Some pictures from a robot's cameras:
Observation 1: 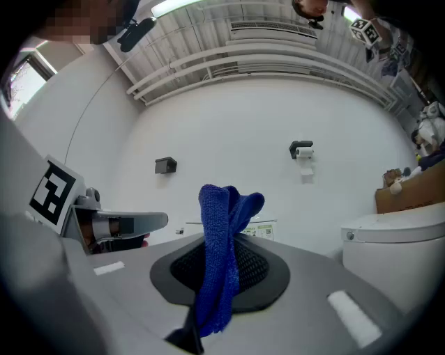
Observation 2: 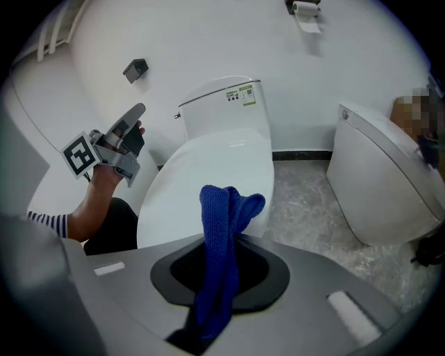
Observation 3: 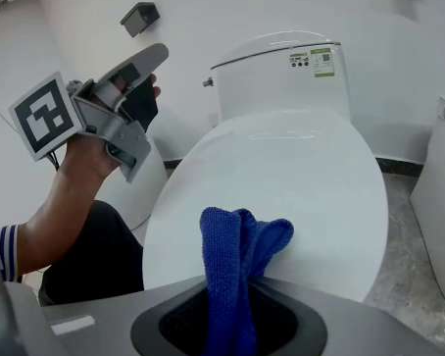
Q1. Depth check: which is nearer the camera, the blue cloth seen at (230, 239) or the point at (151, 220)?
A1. I'd say the blue cloth seen at (230, 239).

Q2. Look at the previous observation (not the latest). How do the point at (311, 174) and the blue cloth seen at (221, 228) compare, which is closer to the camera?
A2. I'd say the blue cloth seen at (221, 228).

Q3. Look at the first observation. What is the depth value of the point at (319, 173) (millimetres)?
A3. Estimated at 625 mm.

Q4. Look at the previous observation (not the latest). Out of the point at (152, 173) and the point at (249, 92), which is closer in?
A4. The point at (249, 92) is closest.

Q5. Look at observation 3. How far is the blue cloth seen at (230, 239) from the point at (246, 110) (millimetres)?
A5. About 434 mm apart.

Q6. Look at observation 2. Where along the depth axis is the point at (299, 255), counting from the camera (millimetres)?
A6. 52 mm.

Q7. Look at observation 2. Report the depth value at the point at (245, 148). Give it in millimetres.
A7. 268 mm.

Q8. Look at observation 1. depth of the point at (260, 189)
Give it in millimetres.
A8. The depth is 685 mm.

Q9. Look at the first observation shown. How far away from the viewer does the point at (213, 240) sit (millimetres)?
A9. Maybe 80 mm.

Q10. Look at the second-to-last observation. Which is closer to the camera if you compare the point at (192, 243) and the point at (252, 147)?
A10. The point at (192, 243) is closer to the camera.

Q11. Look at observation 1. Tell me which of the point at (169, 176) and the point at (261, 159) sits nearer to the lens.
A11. Pretty sure it's the point at (261, 159).

